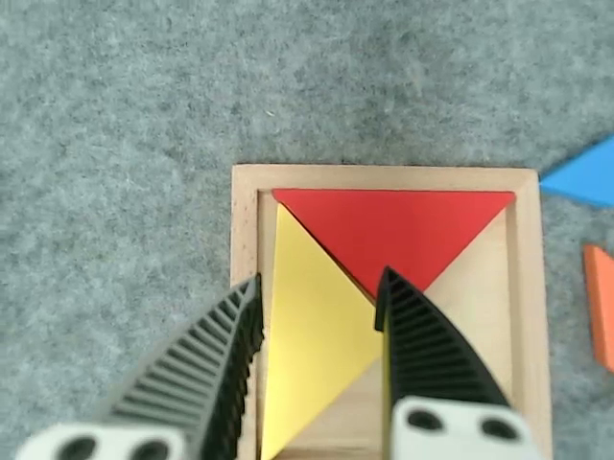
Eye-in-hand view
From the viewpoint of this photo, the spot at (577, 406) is 17.8 centimeters away.
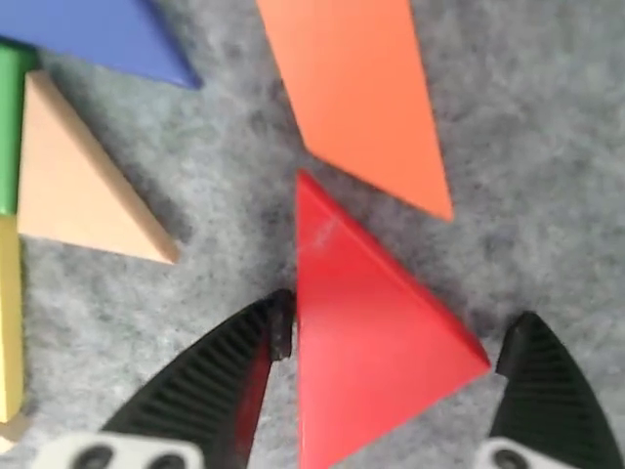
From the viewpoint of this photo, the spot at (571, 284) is 11.2 centimeters away.
